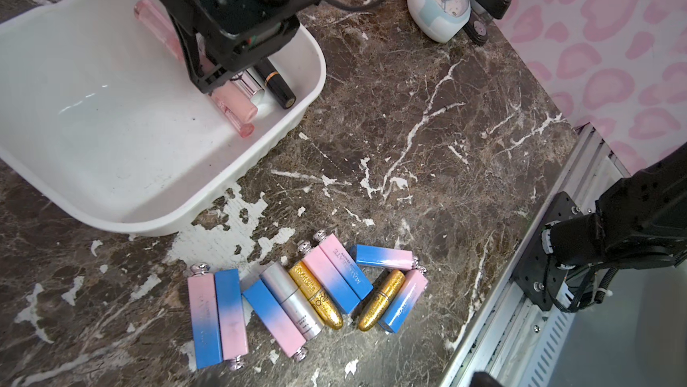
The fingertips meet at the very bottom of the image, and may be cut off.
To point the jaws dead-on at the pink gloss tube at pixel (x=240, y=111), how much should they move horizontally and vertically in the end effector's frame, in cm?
Left: 10.6 centimeters; up: 6.8 centimeters
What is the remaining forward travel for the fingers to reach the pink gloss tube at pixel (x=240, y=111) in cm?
~23.6 centimeters
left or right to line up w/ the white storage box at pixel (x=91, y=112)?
Left
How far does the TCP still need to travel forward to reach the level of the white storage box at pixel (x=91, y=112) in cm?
~19.7 centimeters
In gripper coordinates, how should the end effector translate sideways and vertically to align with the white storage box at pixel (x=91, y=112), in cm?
Left: 22.6 centimeters; up: 7.0 centimeters
